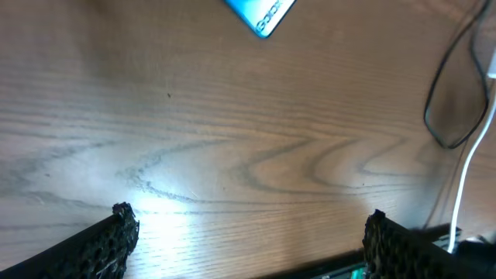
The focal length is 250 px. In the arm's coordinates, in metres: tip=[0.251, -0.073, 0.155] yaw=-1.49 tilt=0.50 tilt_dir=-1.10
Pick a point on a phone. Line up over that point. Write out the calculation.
Phone: at (262, 12)
Where the gripper would land: (170, 133)
Gap right in the picture ≈ 0.089 m
Gap up in the picture ≈ 0.110 m
Picture right, in the arm's axes = (cos(yaw), sin(yaw)) = (cos(-1.49), sin(-1.49)) = (0.081, -0.997)
Picture up, in the arm's axes = (-sin(yaw), cos(yaw)) = (0.997, 0.081)
Move = gap right × picture right + gap up × picture up = 0.089 × (0.081, -0.997) + 0.110 × (0.997, 0.081) = (0.117, -0.080) m
New position = tip + move = (0.251, -0.073) + (0.117, -0.080) = (0.368, -0.153) m
Distance to move = √(0.117² + (-0.080)²) = 0.142 m
Already lined up (within 0.02 m)? 0.142 ≥ 0.02, so no
